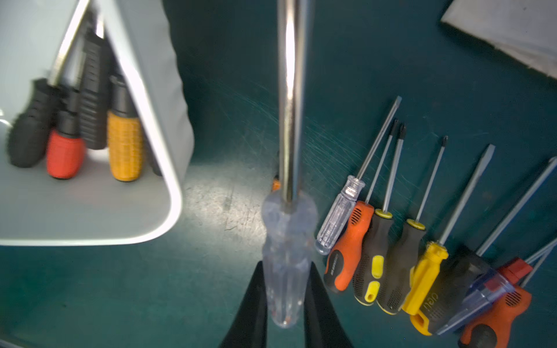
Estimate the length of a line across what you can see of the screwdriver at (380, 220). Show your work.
Actual size: about 15.4 cm
Endpoints: (362, 304), (402, 123)
Size in pixels = sqrt((402 - 362)^2 + (304 - 123)^2) = 185 px
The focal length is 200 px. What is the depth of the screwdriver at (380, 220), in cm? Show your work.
Depth = focal length * actual size / size in pixels = 200 * 15.4 / 185 = 16.6 cm
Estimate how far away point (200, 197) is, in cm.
19.1
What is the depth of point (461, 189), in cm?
17.5
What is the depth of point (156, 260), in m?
0.211
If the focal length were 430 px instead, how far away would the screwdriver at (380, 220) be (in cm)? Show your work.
Depth = focal length * actual size / size in pixels = 430 * 15.4 / 185 = 35.8 cm
